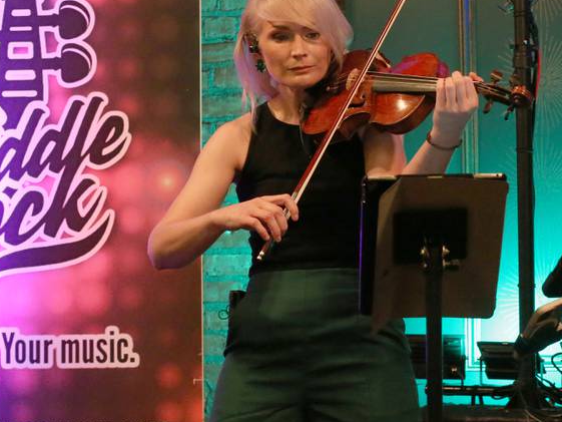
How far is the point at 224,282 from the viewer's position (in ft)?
11.1

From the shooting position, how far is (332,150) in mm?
1840

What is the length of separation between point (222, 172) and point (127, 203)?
4.24 ft

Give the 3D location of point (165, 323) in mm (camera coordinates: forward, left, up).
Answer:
(3112, 369, -359)

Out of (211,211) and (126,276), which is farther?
(126,276)

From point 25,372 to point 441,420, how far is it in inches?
72.0

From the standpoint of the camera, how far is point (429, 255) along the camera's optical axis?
1.65 m

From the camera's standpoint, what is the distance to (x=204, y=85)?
3.43 m

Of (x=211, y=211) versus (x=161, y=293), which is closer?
(x=211, y=211)

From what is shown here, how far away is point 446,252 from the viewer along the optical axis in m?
1.66

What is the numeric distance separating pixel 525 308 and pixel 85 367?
1.38m

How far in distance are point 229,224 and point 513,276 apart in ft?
6.37

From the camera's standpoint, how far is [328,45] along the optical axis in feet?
6.19

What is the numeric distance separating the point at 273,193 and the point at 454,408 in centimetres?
99

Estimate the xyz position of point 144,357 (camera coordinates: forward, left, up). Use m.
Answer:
(3.11, 0.44, -0.47)

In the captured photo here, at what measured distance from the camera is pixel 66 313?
10.3ft

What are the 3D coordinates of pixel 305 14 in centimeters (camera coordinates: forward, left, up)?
(185, -5, 37)

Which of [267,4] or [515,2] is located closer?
[267,4]

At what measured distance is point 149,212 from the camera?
3142mm

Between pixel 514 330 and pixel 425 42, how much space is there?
1.05 metres

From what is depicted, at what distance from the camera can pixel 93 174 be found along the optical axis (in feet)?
10.3
